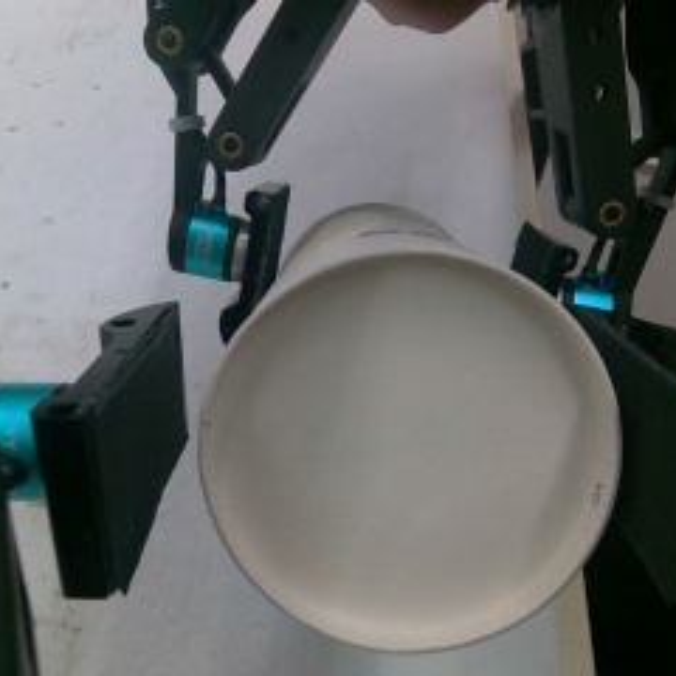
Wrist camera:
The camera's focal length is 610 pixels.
(1) How far should the jaws open to grab the paper cup seen at x=412, y=435? No need to be exact. Don't use digits.
Solution: fifty-three millimetres
(2) Give me the range from the camera to the paper cup seen at x=412, y=435. No need to be exact. Don't use digits.
Solution: eighty millimetres
